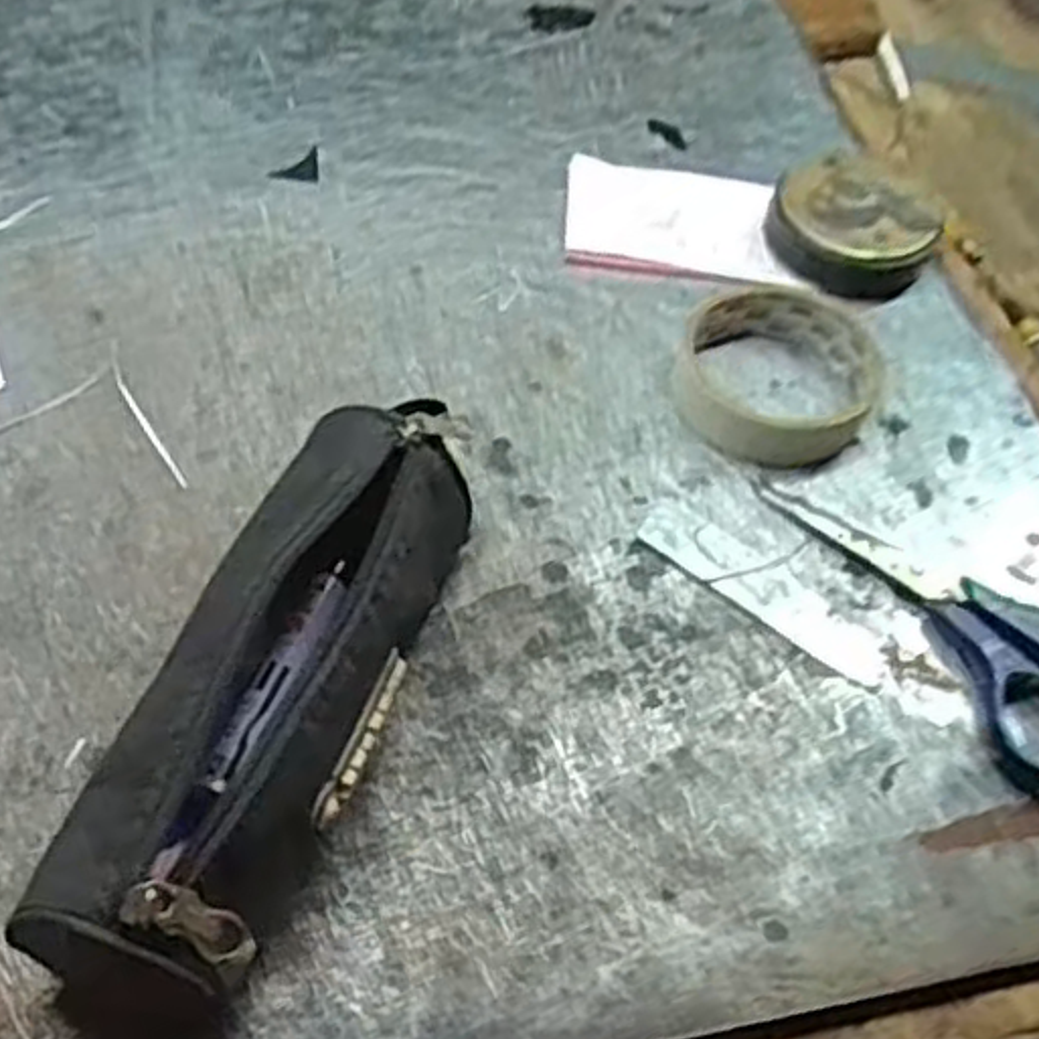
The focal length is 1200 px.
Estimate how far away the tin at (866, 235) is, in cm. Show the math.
Edge pixels: (775, 185), (928, 264)
Physical span: about 8.0 cm
Apparent span = sqrt((928 - 775)^2 + (264 - 185)^2) = 172 px
Depth = focal length * physical span / apparent span = 1200 * 8.0 / 172 = 55.8 cm
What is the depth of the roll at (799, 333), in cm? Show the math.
Edge pixels: (674, 377), (882, 377)
Physical span: about 8.9 cm
Apparent span = 882 - 674 = 208 px
Depth = focal length * physical span / apparent span = 1200 * 8.9 / 208 = 51.3 cm
